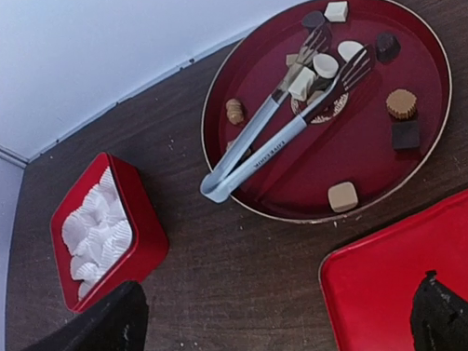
Operator: Is the chocolate seen at (x=343, y=195) less than 1.2 centimetres wide?
Robot: nope
Operator: Could you work out how the chocolate seen at (x=343, y=195) must move to reach the round tray seen at (x=367, y=163), in terms of the camera's left/right, up/down and forward/back?
Robot: 2.7 centimetres to the right, 2.9 centimetres up, 1.5 centimetres forward
